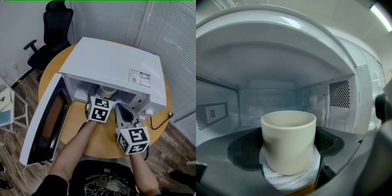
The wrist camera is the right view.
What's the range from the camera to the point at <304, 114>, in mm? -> 98 millimetres
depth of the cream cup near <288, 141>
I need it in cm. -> 5.0 centimetres
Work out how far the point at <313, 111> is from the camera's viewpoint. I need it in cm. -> 19.9 centimetres
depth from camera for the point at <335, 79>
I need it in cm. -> 12.5 centimetres
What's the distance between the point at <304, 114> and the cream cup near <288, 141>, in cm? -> 5.5 centimetres
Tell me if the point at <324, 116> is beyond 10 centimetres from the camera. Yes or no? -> yes
